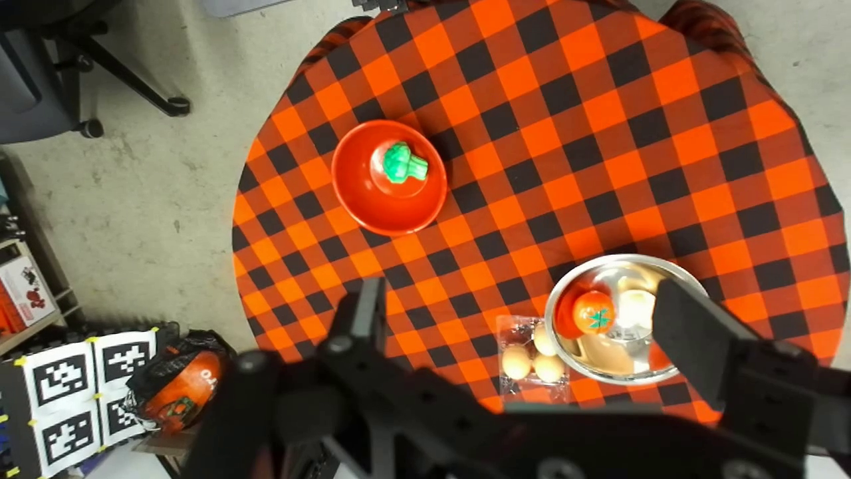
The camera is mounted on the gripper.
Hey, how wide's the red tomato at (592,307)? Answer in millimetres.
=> 55 millimeters
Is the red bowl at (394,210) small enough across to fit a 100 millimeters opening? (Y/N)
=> N
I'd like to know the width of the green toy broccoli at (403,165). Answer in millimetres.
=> 53 millimeters
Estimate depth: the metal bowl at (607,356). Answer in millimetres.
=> 686 millimeters
